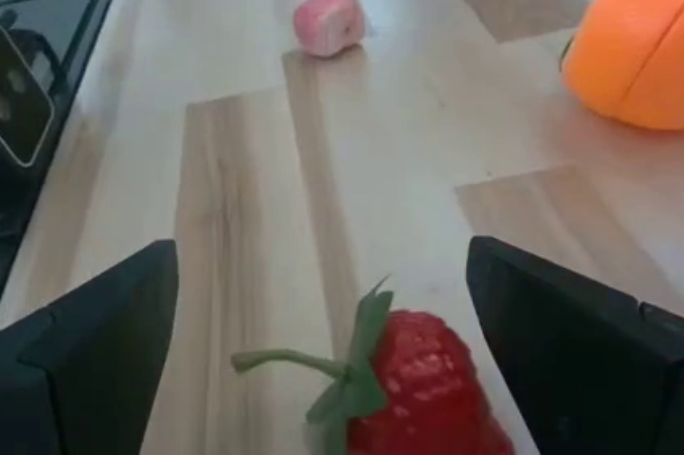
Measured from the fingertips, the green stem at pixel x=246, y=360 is 3.5 centimetres away.
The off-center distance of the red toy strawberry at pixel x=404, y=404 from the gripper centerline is 1.3 centimetres to the right.
